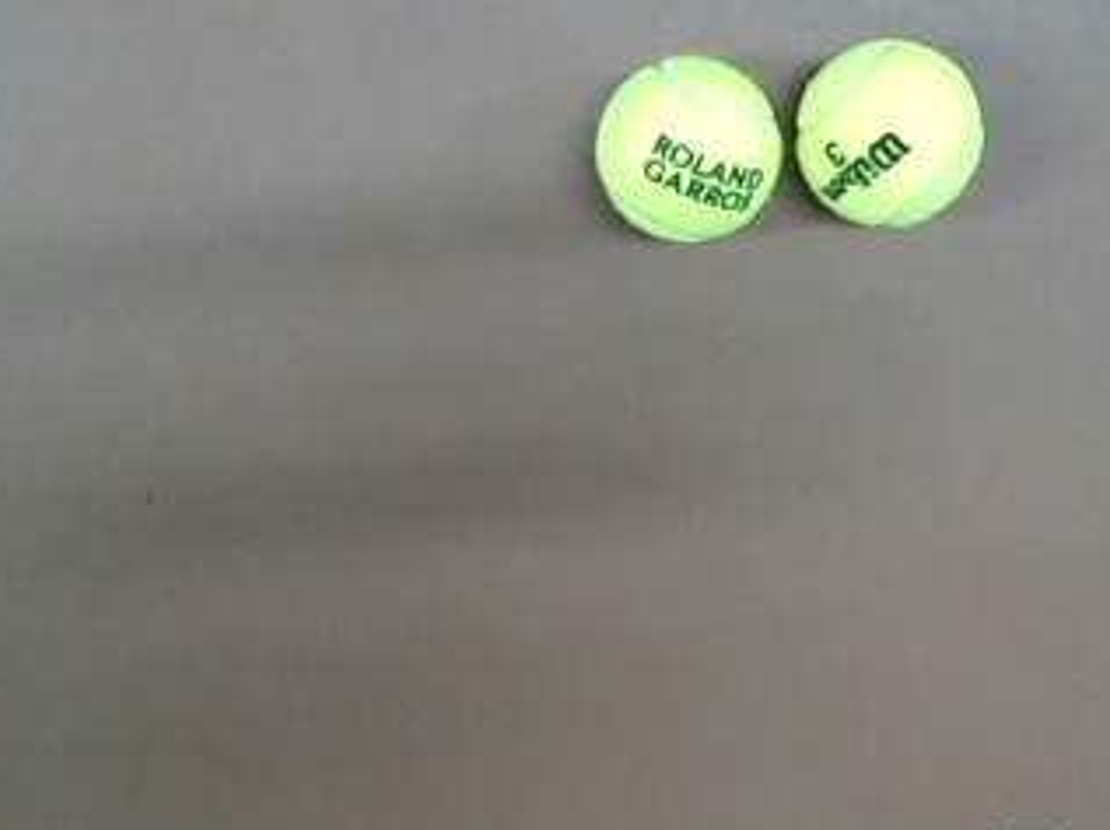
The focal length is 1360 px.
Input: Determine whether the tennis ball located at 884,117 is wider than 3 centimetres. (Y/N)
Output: Y
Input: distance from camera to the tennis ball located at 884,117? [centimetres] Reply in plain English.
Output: The depth of the tennis ball located at 884,117 is 46.7 centimetres.
